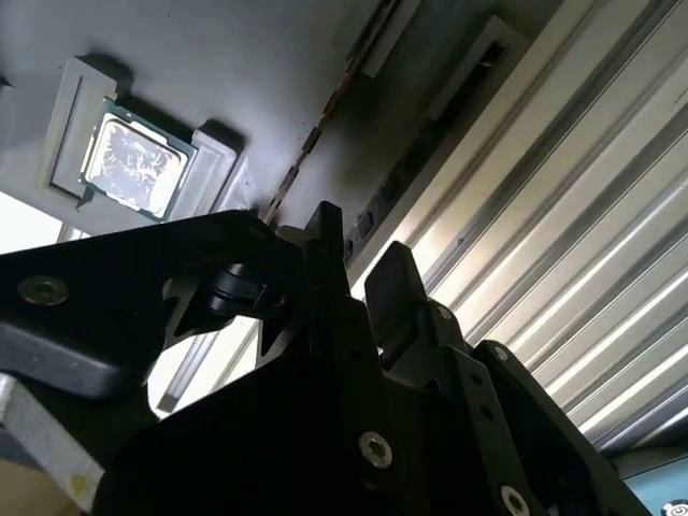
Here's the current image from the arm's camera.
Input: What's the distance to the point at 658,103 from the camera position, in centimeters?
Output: 16.8 cm
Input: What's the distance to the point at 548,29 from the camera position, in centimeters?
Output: 15.5 cm
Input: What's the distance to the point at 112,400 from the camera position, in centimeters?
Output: 6.5 cm
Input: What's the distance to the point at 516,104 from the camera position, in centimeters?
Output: 16.9 cm
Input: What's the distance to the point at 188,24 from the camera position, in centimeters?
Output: 14.9 cm
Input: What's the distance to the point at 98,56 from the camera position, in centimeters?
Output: 15.4 cm
